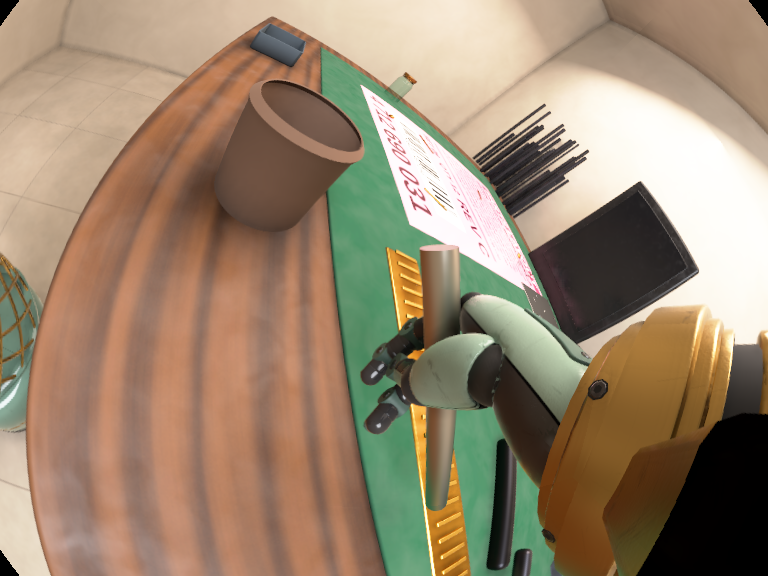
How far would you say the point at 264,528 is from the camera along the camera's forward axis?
115 mm

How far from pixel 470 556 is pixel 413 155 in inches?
29.62

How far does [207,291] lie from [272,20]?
1066 mm

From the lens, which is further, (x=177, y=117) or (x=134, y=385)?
(x=177, y=117)

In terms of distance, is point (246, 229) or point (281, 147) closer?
point (281, 147)

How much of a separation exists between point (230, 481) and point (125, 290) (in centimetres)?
13.5

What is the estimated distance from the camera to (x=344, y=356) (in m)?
0.23

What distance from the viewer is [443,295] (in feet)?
0.35

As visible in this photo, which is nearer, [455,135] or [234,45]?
[234,45]

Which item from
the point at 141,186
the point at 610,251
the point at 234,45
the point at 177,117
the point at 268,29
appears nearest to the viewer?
the point at 141,186

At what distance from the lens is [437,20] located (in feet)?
3.89

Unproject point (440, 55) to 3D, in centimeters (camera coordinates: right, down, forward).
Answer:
(38.7, -159.2, 142.7)

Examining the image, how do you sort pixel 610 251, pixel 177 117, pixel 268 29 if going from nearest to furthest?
pixel 177 117 → pixel 268 29 → pixel 610 251

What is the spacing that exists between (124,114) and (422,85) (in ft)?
6.19

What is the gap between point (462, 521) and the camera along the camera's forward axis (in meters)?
0.20

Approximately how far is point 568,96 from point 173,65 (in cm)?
263.6

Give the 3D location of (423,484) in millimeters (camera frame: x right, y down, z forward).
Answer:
(35, 173, 203)

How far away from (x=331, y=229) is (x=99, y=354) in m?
0.24

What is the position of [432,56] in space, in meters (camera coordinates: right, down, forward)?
(0.331, -1.578, 1.431)

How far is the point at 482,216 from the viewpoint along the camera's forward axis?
0.81m

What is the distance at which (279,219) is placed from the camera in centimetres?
22.4

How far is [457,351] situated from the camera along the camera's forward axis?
7.9 centimetres

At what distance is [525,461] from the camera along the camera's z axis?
50 mm
